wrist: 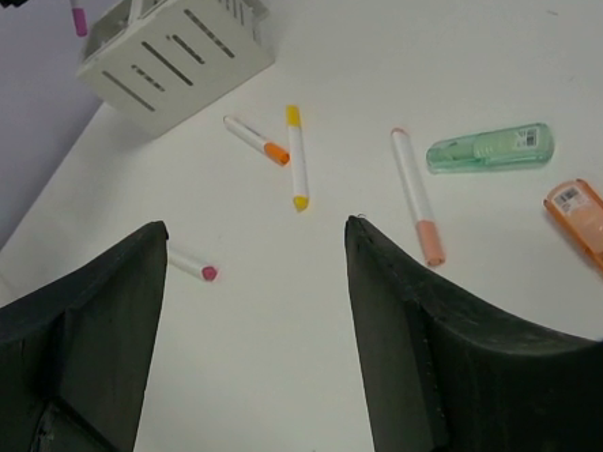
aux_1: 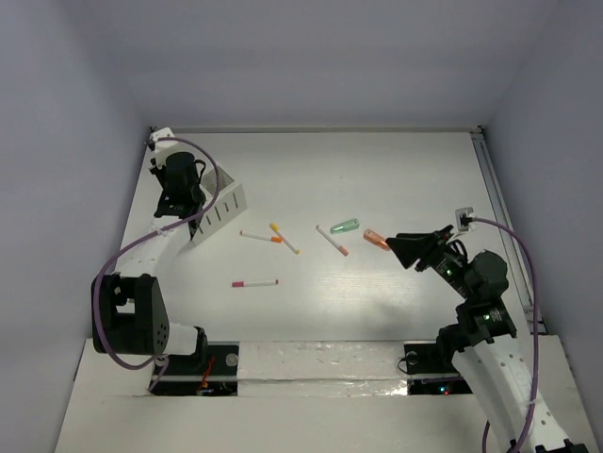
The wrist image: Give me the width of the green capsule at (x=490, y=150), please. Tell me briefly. 2.6 cm, roughly.
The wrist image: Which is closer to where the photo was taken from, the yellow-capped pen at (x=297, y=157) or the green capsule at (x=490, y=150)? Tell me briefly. That's the green capsule.
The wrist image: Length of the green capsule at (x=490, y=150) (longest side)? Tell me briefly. Best guess, 8.6 cm.
